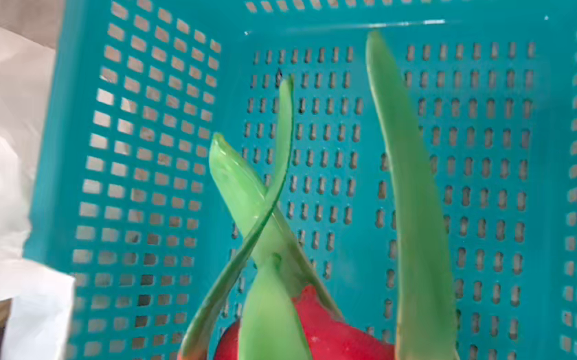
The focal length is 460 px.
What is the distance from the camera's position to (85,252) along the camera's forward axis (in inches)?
9.07

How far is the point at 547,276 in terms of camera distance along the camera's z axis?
0.222 m

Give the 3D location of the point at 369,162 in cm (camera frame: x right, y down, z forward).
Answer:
(4.7, -0.9, 26.3)

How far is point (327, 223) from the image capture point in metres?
0.267

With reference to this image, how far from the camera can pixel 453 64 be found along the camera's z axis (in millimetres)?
252

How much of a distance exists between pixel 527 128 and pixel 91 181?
0.726ft

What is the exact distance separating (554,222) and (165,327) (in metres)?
0.218

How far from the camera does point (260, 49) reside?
299 mm

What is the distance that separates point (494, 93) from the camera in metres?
0.242

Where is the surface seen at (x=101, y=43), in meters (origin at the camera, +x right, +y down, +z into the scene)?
(-0.090, -0.062, 0.229)

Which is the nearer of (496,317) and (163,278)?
(496,317)

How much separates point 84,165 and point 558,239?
23.1cm

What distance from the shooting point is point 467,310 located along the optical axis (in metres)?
0.233

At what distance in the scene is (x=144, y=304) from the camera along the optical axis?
0.263 meters

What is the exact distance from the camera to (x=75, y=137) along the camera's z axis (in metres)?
0.222

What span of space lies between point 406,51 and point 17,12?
340mm

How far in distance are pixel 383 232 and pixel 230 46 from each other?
5.81 inches

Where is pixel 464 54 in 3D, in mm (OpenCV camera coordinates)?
(97, -64, 250)
